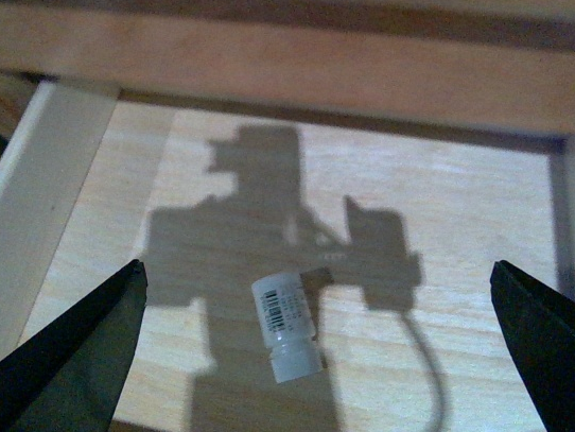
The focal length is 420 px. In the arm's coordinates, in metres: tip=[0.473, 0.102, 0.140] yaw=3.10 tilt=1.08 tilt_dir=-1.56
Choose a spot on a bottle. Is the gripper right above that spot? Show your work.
Bottle: at (285, 326)
Where the gripper would land: (321, 368)
Gap right in the picture ≈ -0.019 m
Gap up in the picture ≈ 0.020 m
Picture right, in the arm's axes = (cos(yaw), sin(yaw)) = (cos(3.10), sin(3.10)) = (-0.999, 0.042)
Picture up, in the arm's axes = (-sin(yaw), cos(yaw)) = (-0.042, -0.999)
Move = gap right × picture right + gap up × picture up = -0.019 × (-0.999, 0.042) + 0.020 × (-0.042, -0.999) = (0.018, -0.021) m
New position = tip + move = (0.473, 0.102) + (0.018, -0.021) = (0.491, 0.081) m
Length of the move = √(0.018² + (-0.021)²) = 0.028 m
Lined up (within 0.02 m)? 0.028 ≥ 0.02, so no
